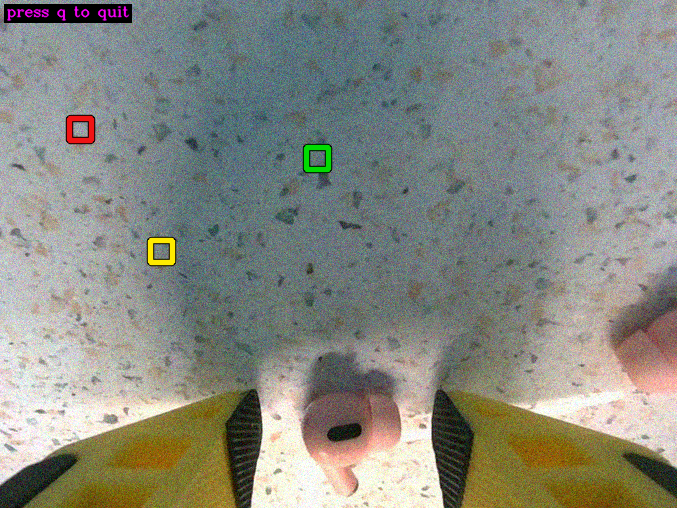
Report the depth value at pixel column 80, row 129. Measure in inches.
2.9 inches
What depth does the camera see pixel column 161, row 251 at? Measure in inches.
3.2 inches
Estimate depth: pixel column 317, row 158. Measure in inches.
2.9 inches
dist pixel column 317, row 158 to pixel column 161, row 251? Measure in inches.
1.4 inches
